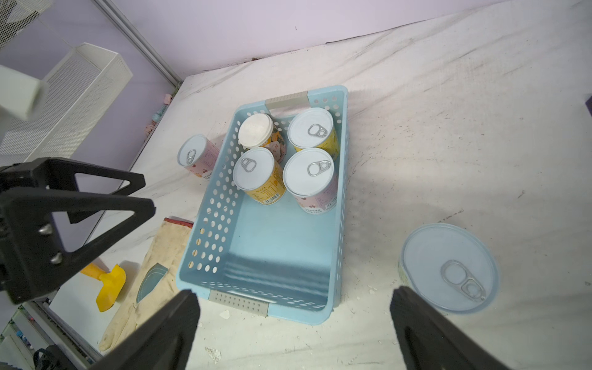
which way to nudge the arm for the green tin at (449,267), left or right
right
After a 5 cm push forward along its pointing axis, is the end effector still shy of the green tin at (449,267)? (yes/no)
yes
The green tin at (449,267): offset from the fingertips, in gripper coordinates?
14.5 cm to the right, 6.6 cm down and 7.8 cm forward
